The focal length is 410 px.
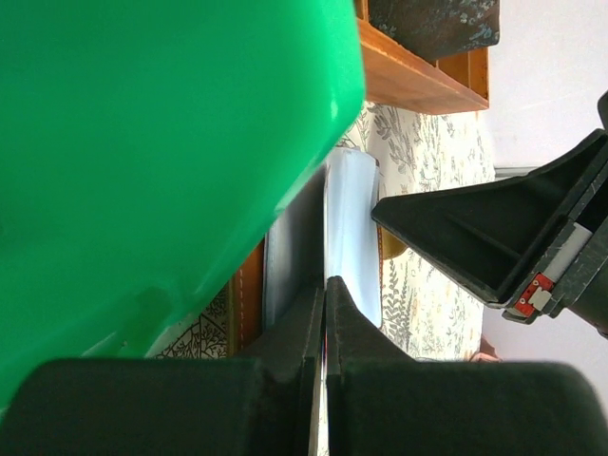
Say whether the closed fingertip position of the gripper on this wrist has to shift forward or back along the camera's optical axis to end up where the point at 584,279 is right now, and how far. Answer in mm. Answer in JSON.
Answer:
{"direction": "forward", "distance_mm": 21}

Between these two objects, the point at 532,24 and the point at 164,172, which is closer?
the point at 164,172

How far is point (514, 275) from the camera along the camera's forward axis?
18.7cm

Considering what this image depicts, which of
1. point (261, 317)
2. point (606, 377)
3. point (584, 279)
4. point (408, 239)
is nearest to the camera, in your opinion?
point (261, 317)

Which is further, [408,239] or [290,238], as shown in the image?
[408,239]

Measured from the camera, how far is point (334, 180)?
0.177 metres

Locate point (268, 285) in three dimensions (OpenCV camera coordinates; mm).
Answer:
(-11, 19, 134)

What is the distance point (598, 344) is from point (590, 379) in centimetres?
5.5

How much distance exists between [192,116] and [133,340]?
0.036 m

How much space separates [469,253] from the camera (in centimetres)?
20.4

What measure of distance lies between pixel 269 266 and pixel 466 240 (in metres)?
0.119

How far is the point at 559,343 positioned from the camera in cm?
62.0

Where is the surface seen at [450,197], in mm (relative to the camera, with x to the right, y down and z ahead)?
(79, -16, 213)

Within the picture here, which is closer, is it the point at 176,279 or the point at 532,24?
the point at 176,279

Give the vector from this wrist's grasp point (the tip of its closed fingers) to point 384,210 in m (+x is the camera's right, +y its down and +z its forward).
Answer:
(0.036, -0.030, 0.074)

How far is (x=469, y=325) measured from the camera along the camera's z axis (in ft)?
1.785

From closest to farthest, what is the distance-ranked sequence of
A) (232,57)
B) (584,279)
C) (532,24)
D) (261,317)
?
(232,57) → (261,317) → (584,279) → (532,24)

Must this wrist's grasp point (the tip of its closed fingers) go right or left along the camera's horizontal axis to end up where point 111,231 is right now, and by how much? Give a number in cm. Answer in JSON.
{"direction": "left", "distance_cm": 3.8}

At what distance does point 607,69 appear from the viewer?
484mm

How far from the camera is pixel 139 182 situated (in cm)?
5.8

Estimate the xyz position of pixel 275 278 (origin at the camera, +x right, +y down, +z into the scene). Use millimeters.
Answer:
(-9, 17, 139)

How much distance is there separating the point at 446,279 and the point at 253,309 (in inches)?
12.97

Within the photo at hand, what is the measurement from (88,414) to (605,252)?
8.00 inches

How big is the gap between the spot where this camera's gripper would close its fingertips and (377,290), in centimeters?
8.4

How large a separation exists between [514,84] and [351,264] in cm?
49.8

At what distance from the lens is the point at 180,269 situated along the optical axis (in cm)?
6.1

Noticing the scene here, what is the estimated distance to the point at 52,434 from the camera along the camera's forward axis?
31mm
